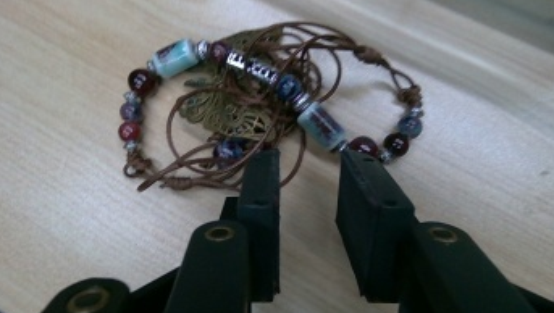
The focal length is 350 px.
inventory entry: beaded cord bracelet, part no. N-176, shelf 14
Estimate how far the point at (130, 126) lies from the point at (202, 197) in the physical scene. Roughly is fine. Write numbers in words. thirty-six millimetres
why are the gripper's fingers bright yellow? they aren't yellow, the gripper's fingers are black or very dark.
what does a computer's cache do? it keeps recently or often used data close at hand so it can be fetched faster.
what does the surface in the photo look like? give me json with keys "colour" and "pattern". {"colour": "light beige", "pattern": "wood grain"}
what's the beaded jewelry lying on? a pale wood-look surface
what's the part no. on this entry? N-176
